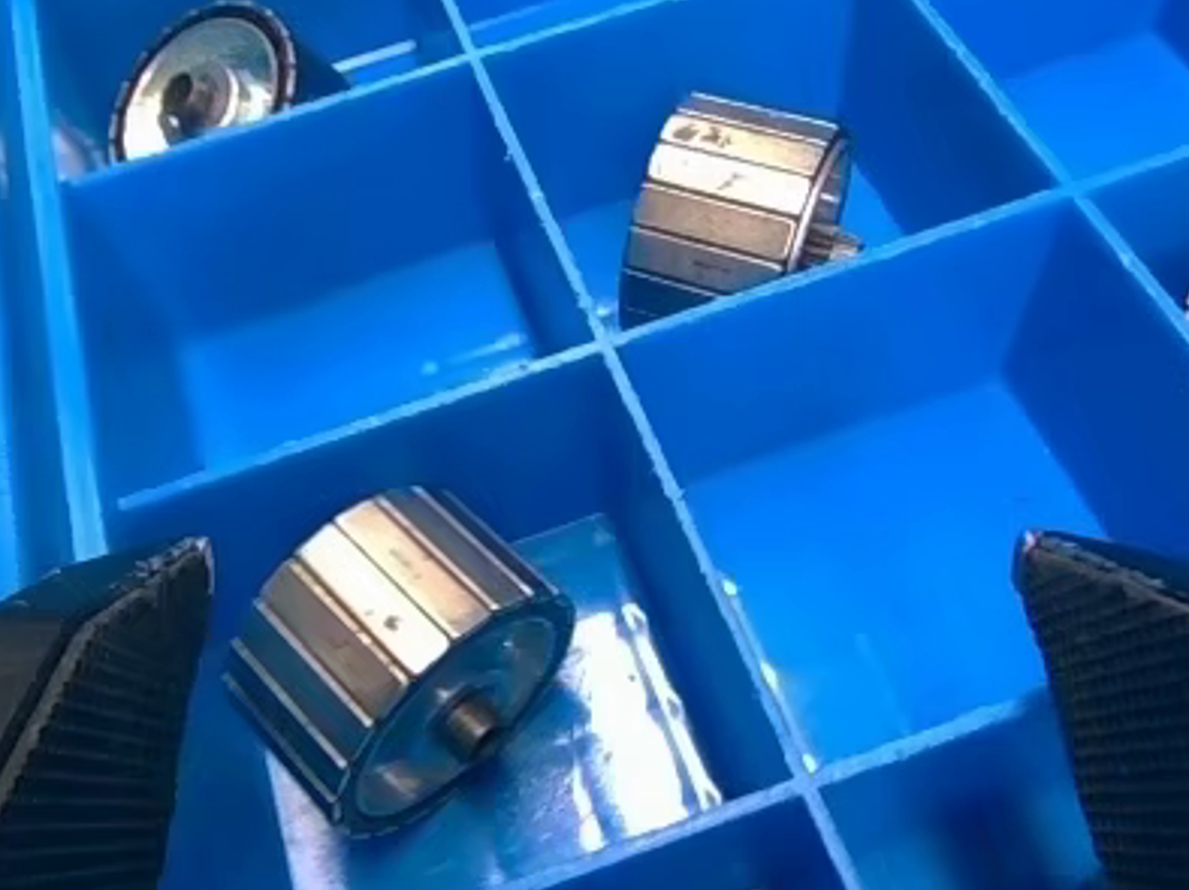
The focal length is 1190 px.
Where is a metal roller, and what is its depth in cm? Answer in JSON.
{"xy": [405, 638], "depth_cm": 11.7}
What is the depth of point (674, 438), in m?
0.149
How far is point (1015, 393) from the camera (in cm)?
15.8
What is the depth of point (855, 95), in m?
0.173
